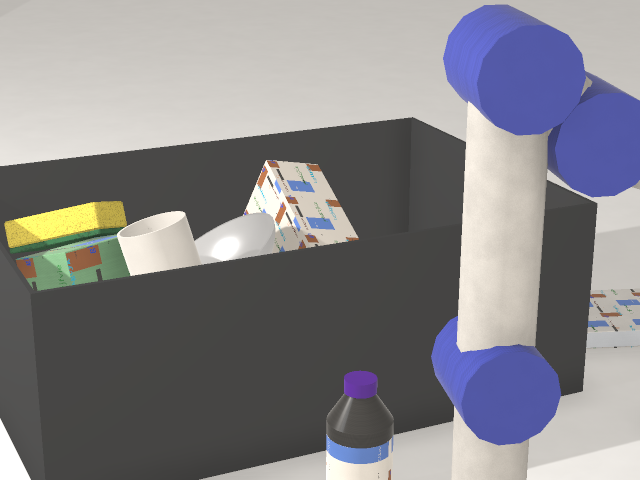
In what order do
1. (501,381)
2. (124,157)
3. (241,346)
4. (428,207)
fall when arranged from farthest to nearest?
(428,207)
(124,157)
(241,346)
(501,381)

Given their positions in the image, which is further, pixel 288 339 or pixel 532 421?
pixel 288 339

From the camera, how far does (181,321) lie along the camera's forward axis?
3.888 ft

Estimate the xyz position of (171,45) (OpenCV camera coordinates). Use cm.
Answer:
(-37.6, -49.3, 325.6)

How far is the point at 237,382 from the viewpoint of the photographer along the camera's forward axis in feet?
4.040

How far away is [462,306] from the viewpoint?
3.263 feet

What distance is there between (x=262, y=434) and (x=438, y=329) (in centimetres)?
21.0

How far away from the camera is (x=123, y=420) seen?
1191 millimetres

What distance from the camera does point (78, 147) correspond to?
2361 millimetres

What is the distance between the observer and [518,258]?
96.0 centimetres

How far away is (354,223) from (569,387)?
0.408m

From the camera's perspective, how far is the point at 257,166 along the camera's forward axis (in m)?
1.613

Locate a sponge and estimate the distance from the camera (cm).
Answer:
(65, 226), 139.0 cm

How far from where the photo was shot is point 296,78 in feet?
9.525

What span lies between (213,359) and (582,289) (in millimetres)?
423

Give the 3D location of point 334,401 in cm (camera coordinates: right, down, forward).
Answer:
(1.5, 16.2, 128.7)

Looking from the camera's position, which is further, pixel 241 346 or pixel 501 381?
pixel 241 346

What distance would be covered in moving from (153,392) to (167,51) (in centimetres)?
209.2
